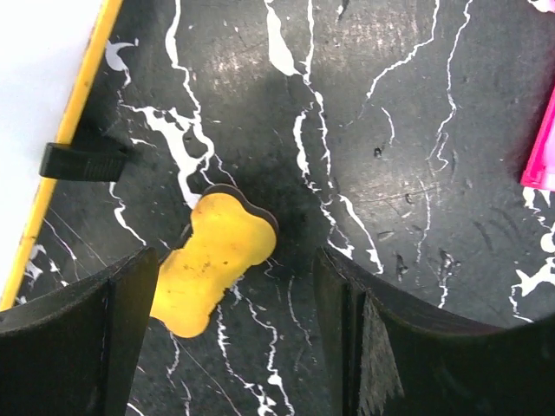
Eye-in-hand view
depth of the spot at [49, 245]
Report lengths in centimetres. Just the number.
18.0

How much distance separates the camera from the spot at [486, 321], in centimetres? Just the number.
18.9

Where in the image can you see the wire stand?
Not found

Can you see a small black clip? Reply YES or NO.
YES

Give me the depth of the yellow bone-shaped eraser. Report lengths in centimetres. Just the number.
15.7

